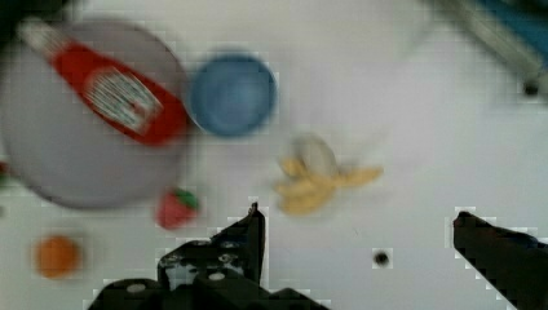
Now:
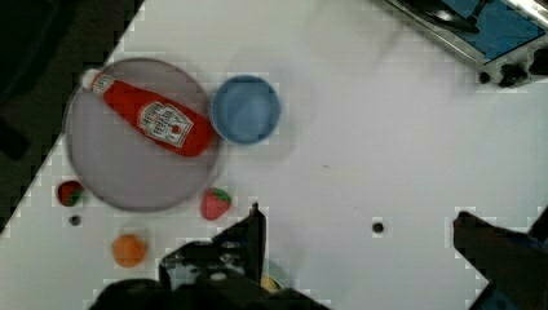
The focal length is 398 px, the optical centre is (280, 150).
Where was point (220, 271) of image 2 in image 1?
on the gripper
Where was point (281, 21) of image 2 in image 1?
out of view
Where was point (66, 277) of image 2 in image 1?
out of view
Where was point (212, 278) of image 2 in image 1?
on the gripper
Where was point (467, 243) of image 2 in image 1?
on the gripper
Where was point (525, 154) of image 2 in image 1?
out of view
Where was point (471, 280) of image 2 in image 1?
out of view
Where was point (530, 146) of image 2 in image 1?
out of view
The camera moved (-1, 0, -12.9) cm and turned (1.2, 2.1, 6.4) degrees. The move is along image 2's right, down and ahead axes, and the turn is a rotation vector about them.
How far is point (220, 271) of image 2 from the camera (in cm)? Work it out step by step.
In image 1: it moves with the camera, so can't triangulate
Depth ≈ 10.2 cm
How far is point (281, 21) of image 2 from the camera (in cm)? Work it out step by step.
In image 1: out of view, so can't triangulate
Depth ≈ 64.4 cm
